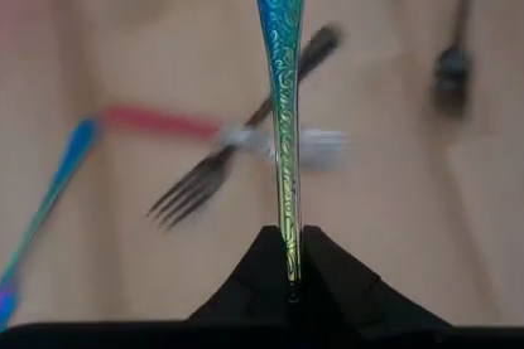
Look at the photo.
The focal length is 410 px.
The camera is 12 in above the tabletop.
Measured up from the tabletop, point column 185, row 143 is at 0 in.
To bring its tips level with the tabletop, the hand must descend 8 in.
